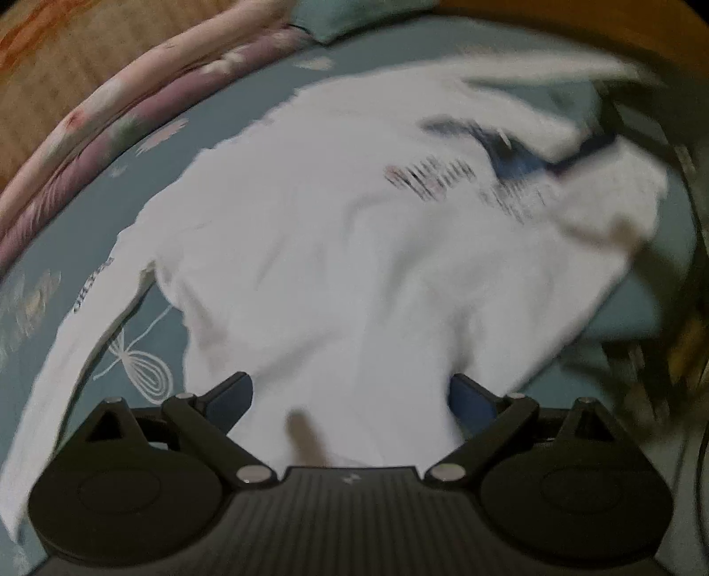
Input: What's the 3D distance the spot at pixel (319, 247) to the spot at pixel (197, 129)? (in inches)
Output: Just about 20.3 in.
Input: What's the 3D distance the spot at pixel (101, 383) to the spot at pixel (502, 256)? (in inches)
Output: Just about 14.1 in.
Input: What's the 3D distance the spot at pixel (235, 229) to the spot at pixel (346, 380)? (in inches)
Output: Just about 7.6 in.
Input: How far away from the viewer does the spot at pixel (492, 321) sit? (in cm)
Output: It's 18.7 cm away.
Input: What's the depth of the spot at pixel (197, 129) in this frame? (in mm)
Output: Depth: 555 mm.
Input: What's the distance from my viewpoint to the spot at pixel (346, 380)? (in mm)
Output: Somewhere near 190 mm.
